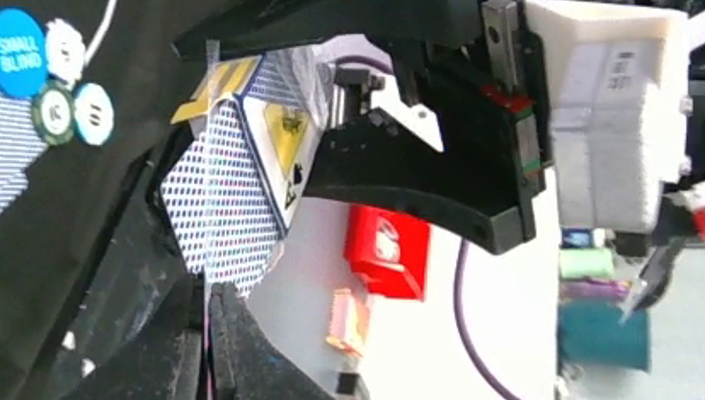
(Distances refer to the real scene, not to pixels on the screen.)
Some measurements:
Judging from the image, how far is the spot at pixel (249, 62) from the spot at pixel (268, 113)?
Straight line: 0.8 in.

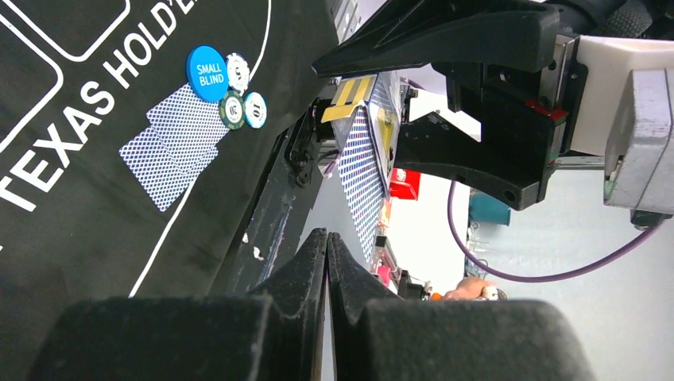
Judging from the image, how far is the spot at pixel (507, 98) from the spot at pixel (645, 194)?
Straight line: 3.2 in.

